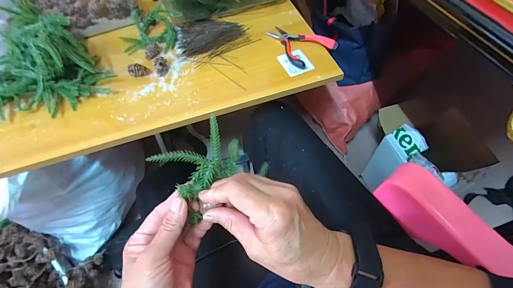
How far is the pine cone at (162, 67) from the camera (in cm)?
49.1
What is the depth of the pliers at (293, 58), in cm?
51.5
